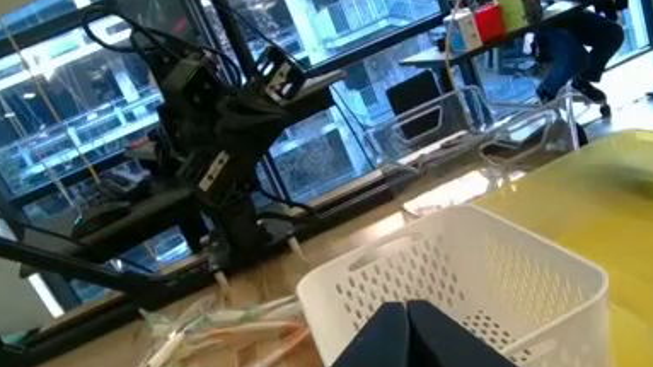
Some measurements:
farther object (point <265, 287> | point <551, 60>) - Point <551, 60>
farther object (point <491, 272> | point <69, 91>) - Point <69, 91>
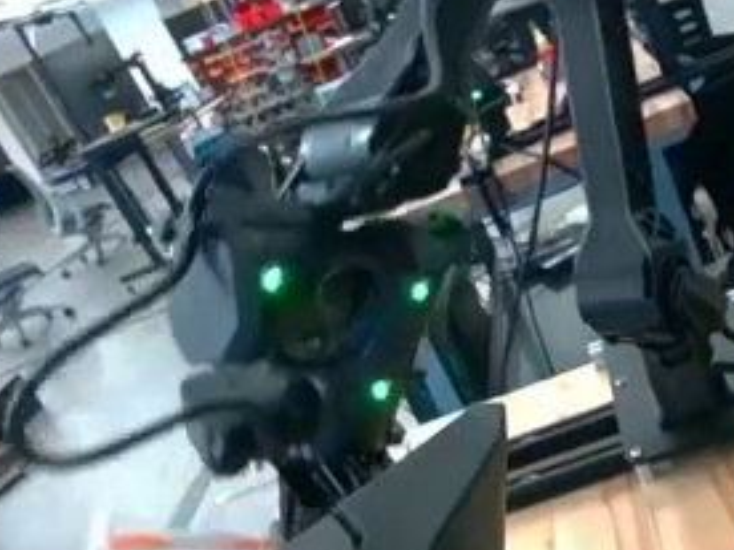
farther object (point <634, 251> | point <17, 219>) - Point <17, 219>
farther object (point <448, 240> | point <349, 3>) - Point <349, 3>
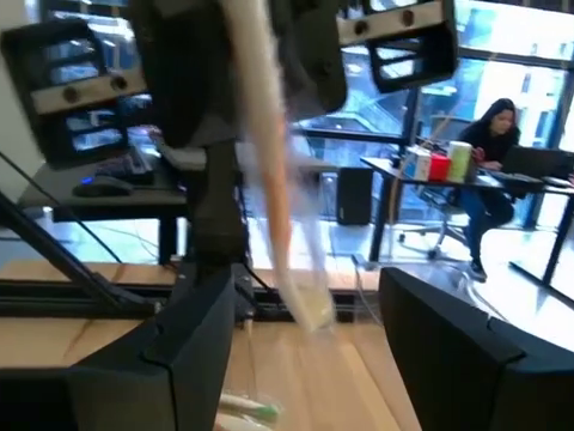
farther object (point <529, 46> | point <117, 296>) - Point <529, 46>
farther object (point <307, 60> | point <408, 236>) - Point <408, 236>
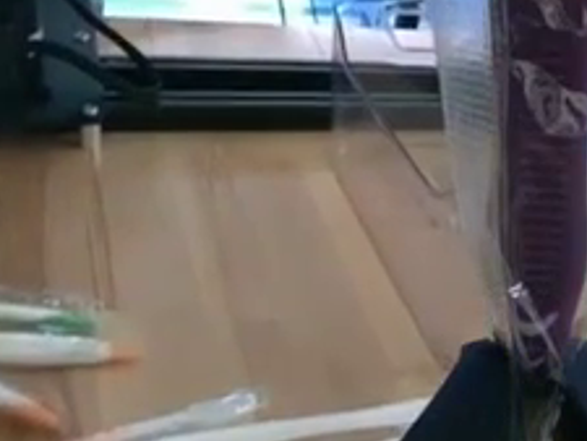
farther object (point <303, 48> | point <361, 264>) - Point <303, 48>
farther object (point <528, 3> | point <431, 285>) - Point <431, 285>
